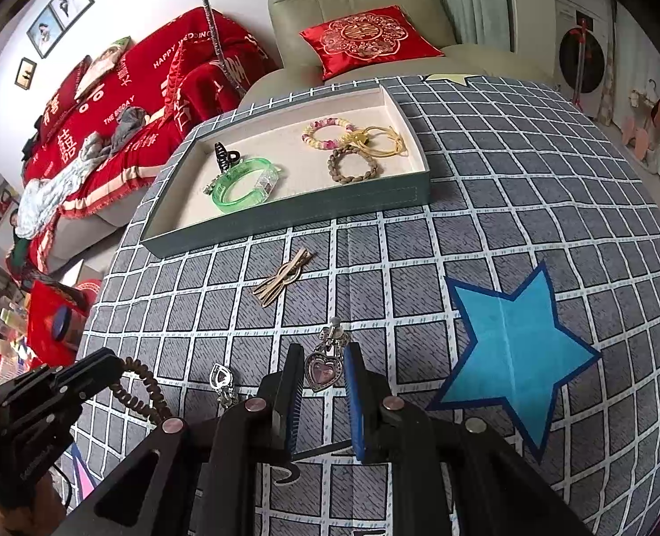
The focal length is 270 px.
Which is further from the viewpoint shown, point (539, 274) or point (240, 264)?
point (240, 264)

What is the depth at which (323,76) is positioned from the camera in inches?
29.77

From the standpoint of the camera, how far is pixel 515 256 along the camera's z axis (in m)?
0.17

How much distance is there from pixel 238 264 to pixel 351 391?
0.18 m

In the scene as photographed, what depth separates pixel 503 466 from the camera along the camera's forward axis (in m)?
0.05

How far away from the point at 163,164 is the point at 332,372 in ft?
3.81

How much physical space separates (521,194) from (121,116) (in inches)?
72.03

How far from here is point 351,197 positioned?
0.21 meters

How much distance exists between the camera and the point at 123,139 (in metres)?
1.04

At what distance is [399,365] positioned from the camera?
0.515ft

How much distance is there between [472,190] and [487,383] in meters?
0.16

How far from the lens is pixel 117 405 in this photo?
0.19m

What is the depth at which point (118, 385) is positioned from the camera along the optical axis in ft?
0.45

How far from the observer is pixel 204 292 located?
22.7 cm

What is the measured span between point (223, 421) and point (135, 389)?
8.11 inches

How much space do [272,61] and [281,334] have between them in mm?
1677

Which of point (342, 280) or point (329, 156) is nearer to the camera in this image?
point (342, 280)

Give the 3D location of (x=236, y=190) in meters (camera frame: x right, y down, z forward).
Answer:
(-0.105, -0.089, 0.290)

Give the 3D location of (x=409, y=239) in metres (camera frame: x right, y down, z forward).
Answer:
(0.061, -0.022, 0.203)

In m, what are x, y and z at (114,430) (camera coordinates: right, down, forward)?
(-0.215, 0.158, 0.171)

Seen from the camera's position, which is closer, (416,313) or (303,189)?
(416,313)

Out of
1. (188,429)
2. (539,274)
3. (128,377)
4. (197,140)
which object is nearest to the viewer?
(188,429)

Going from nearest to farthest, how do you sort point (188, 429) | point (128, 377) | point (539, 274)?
point (188, 429) → point (539, 274) → point (128, 377)
